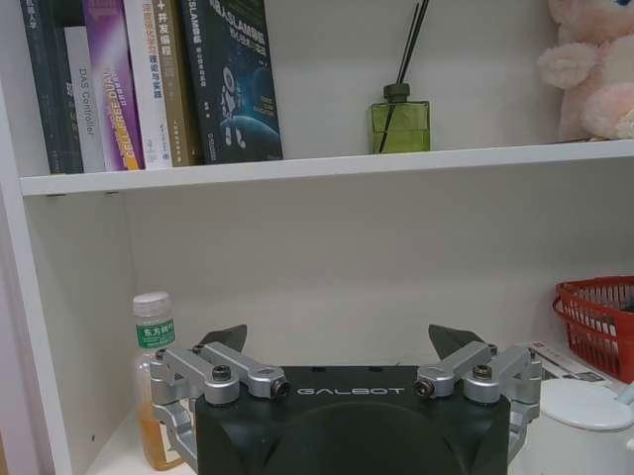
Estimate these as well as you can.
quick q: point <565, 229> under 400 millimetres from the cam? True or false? False
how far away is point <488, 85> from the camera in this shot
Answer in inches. Roughly 25 inches
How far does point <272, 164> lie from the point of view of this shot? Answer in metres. Roughly 0.40 metres
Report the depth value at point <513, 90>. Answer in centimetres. Roughly 64 centimetres
